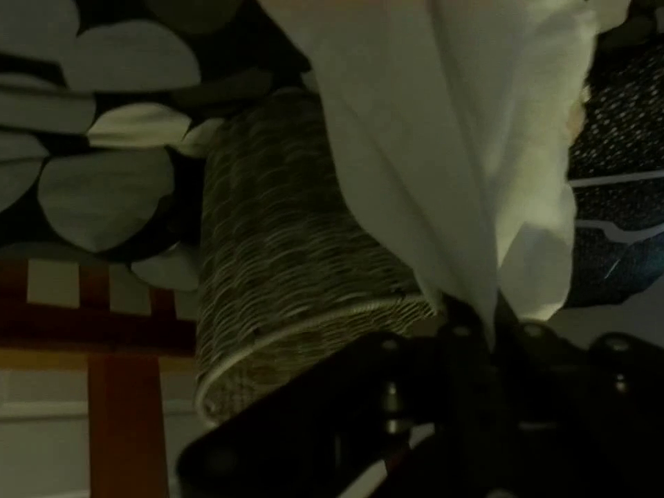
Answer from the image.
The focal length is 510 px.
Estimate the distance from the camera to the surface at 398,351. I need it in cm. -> Estimated at 11.5 cm.
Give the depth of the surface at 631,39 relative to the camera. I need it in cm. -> It's roughly 50.9 cm from the lens.
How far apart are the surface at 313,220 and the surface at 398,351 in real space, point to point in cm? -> Somewhere around 28.9 cm.
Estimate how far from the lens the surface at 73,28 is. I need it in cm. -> 37.3 cm.
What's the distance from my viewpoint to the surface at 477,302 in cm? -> Close to 14.0 cm.
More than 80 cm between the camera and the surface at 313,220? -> no
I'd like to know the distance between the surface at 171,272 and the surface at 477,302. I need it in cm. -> approx 50.4 cm
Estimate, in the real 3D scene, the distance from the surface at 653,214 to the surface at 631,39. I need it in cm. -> Around 23.6 cm.
